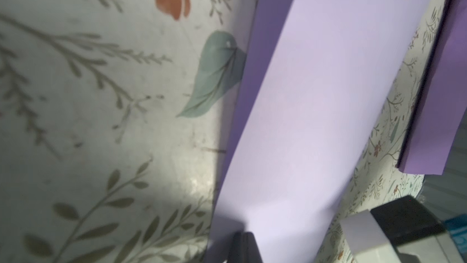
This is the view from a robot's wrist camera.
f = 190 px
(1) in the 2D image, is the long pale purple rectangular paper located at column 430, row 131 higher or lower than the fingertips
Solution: higher
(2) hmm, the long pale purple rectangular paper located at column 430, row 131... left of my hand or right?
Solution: right
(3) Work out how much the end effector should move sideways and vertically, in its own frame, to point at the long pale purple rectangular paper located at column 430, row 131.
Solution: right 10.3 inches, down 1.0 inches
